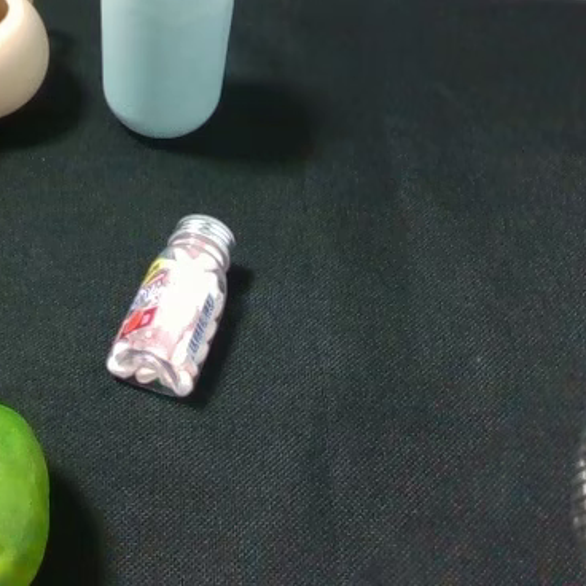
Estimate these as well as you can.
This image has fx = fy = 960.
- Find the true width of the bottle. I need it in metres. Reply in plain English.
- The real-world width of the bottle is close to 0.039 m.
- I'm curious how long the bottle is. I need it in metres. Reply in plain English.
- A ruler laid along the bottle would read about 0.087 m.
- Work out how far the bottle is from the camera's viewpoint. I need it in metres. Reply in plain English.
- Seen from the camera, the bottle lies at a depth of 0.411 m.
